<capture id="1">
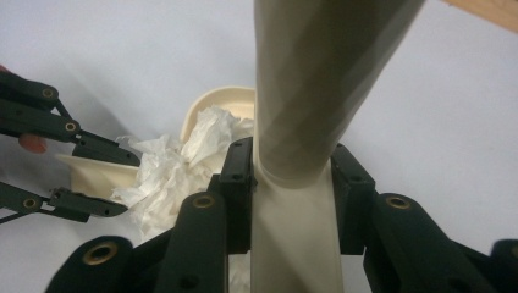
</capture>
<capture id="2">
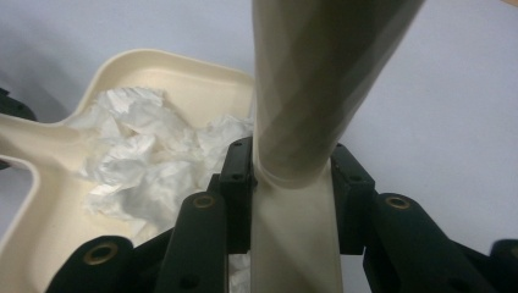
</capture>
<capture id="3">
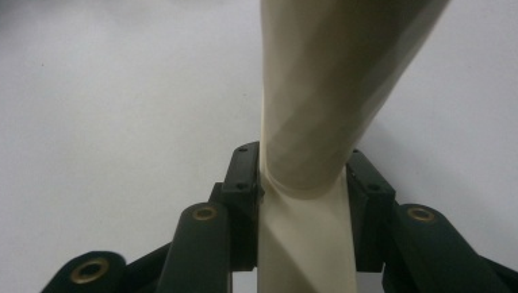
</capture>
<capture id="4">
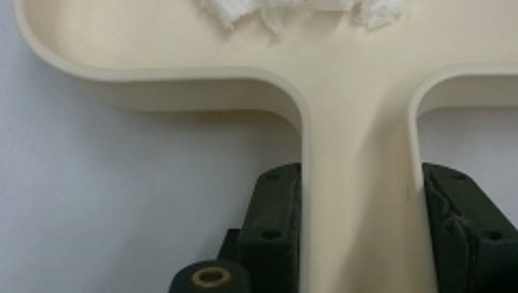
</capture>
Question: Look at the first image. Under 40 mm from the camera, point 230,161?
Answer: nope

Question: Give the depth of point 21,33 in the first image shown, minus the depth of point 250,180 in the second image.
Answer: 186 mm

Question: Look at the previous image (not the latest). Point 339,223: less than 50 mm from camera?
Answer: nope

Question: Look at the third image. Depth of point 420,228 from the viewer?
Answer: 65 mm

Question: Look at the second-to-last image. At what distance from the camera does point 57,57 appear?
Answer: 250 mm

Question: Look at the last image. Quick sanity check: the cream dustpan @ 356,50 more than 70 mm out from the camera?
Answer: yep

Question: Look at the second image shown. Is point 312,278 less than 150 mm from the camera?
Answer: yep

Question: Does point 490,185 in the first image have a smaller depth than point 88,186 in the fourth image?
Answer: nope

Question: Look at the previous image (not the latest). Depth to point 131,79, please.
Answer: 231 mm

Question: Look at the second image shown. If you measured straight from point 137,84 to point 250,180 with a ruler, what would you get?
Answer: 160 mm

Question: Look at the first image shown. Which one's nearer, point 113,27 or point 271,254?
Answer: point 271,254

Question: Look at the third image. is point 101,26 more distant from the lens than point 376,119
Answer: yep

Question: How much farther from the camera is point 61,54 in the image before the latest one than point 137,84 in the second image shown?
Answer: 47 mm

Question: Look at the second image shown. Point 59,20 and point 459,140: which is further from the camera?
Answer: point 59,20

